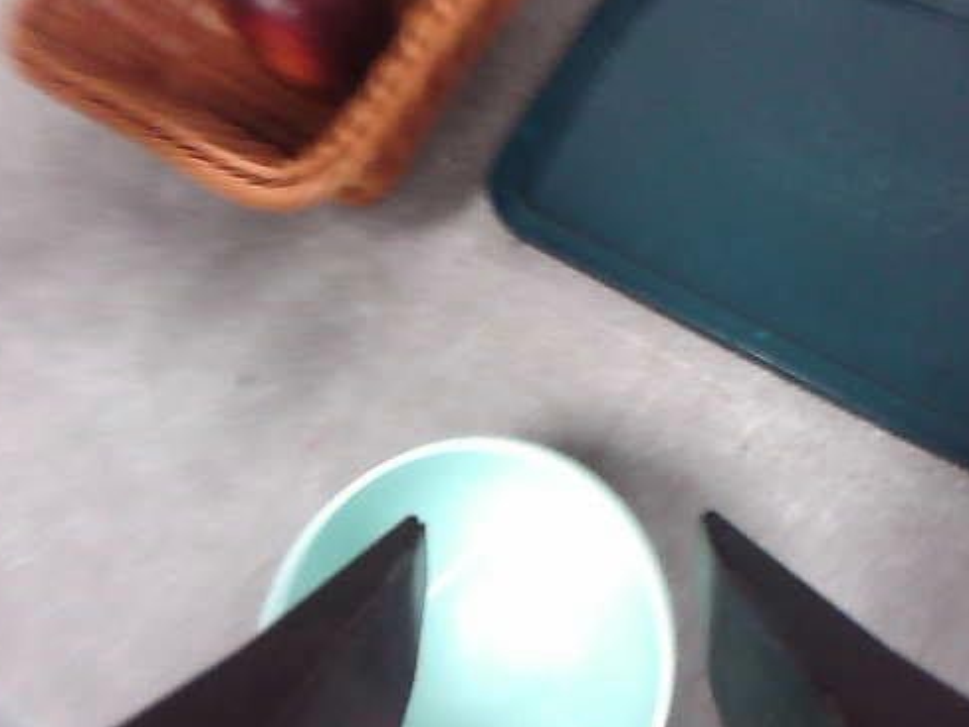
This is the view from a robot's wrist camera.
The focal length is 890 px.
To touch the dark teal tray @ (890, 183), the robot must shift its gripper 118 millimeters right, 6 millimeters up and 212 millimeters forward.
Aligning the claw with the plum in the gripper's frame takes 94 millimeters left and 64 millimeters up.
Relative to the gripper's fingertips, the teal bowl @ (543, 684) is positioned 5 millimeters left, 141 millimeters down and 126 millimeters forward.
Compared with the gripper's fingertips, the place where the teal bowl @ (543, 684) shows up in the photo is lower.
